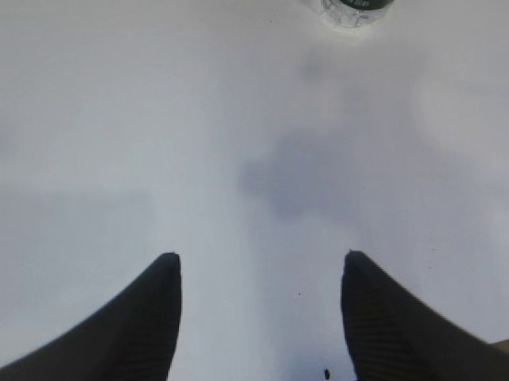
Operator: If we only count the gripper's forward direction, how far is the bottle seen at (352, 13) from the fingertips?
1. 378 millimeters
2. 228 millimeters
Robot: 2
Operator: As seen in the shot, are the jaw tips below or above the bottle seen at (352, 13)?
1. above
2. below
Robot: 2
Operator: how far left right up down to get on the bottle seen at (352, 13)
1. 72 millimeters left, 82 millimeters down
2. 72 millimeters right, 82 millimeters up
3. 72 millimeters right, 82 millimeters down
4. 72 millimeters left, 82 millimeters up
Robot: 2
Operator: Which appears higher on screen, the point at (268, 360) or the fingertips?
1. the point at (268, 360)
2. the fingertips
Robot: 2
